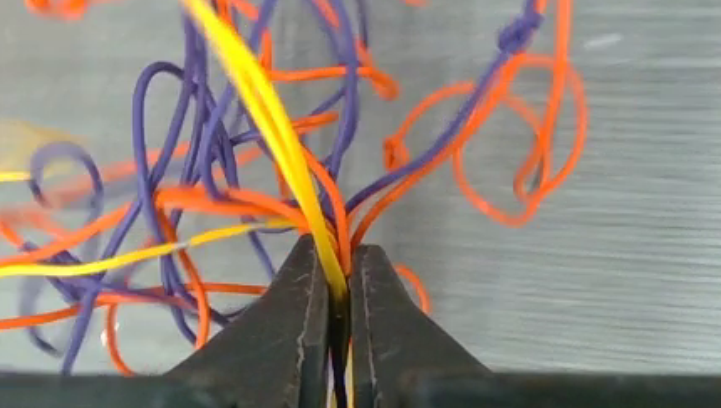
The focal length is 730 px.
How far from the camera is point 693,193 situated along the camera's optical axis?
0.196 metres

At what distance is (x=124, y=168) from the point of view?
232 millimetres

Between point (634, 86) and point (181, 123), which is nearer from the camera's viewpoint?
point (634, 86)

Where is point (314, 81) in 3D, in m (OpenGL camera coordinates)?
(-0.014, 0.037, -0.217)

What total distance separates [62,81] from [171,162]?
0.048 m

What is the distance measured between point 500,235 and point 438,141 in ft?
0.106

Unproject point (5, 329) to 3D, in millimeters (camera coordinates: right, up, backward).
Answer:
(-118, -42, -241)

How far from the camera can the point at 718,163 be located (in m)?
0.195

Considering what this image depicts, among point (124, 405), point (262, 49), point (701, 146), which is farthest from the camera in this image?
point (262, 49)

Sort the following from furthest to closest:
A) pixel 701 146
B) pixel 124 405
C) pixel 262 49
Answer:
pixel 262 49, pixel 701 146, pixel 124 405

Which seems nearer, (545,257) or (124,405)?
(124,405)

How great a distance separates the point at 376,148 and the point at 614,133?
67mm

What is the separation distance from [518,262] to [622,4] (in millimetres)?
78

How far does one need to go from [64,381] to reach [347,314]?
9.0 cm

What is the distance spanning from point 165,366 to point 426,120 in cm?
11.2

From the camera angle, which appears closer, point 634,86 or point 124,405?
point 124,405

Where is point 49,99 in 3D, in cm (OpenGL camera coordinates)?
(-10.3, 3.4, -23.7)

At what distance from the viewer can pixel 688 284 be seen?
0.646ft

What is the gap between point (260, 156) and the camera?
0.702 ft

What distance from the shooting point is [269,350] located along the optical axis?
3.51 inches

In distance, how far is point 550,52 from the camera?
0.204m

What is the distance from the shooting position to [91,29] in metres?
0.234

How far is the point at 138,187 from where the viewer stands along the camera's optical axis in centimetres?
22.9
